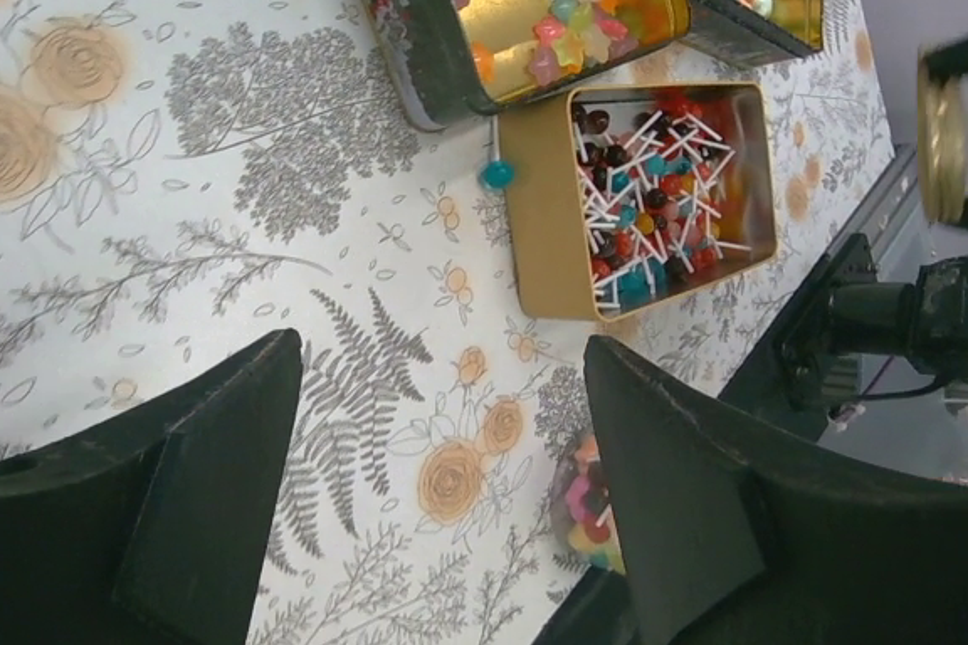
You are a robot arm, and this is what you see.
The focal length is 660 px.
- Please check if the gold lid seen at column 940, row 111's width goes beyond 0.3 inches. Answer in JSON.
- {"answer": true}
